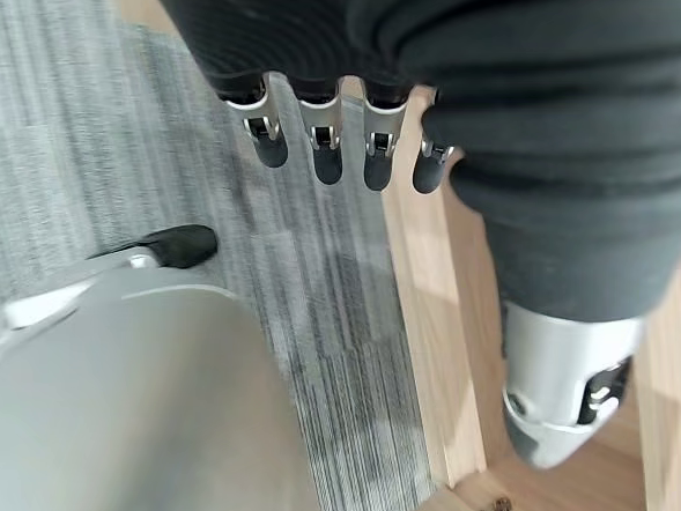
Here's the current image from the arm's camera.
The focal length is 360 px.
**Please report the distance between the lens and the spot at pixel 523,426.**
79 millimeters

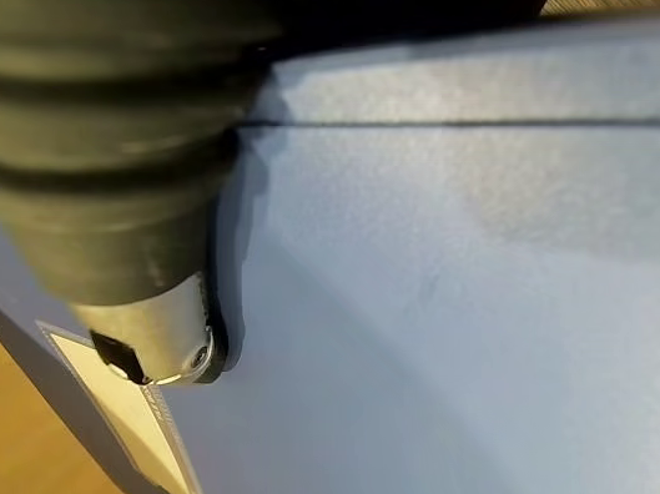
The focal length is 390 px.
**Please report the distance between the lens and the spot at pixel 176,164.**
64 millimeters

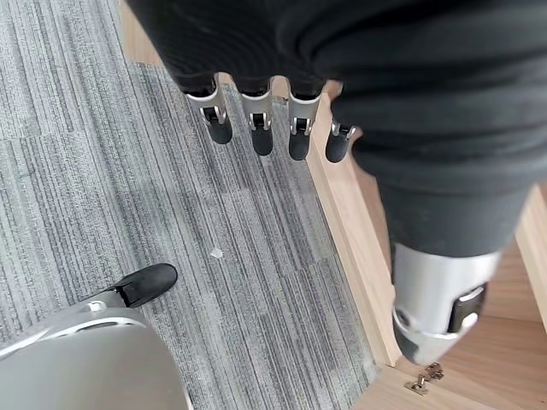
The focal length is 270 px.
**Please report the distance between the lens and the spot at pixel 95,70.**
593 millimeters

